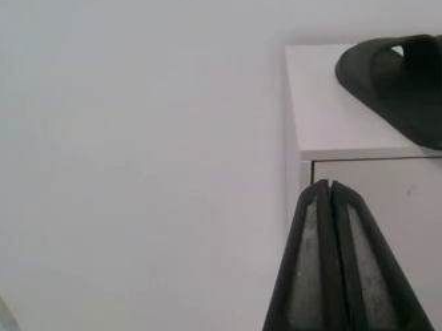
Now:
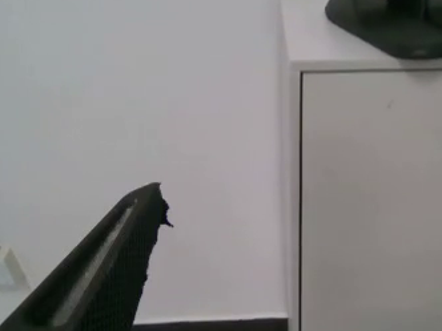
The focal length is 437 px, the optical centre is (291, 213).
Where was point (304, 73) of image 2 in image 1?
[315, 162]
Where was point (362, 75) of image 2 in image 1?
[380, 163]
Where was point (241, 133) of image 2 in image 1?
[243, 182]
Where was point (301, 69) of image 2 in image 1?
[312, 159]
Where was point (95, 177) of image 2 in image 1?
[88, 226]
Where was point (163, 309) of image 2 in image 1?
out of view
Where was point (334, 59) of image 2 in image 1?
[349, 148]
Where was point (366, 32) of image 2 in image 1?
[384, 110]
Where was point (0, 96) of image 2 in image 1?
out of view
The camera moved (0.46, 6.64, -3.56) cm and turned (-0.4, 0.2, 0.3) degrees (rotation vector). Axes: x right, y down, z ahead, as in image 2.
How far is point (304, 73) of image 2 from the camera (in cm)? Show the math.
Match in image 1: (315, 162)
Lens distortion: small
Without the rotation = (315, 162) rotated by (0.4, -0.2, -0.3) degrees = (313, 159)
Shift in y = 159 - 73 = 86 px
Pixels from centre = 159 - 213 = -54 px
Depth = (focal length * move down - pixels from centre * move ahead) / shift = (437 * 6.64 - (-54) * (-3.56)) / 86 = (2901.68 - 192.24) / 86 = 2709.44 / 86 = 31.5 cm
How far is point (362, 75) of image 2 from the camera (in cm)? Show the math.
Match in image 1: (380, 163)
Lens distortion: small
Without the rotation = (380, 163) rotated by (0.4, -0.2, -0.3) degrees = (378, 159)
Shift in y = 159 - 75 = 84 px
Pixels from centre = 159 - 213 = -54 px
Depth = (focal length * move down - pixels from centre * move ahead) / shift = (437 * 6.64 - (-54) * (-3.56)) / 84 = (2901.68 - 192.24) / 84 = 2709.44 / 84 = 32.3 cm
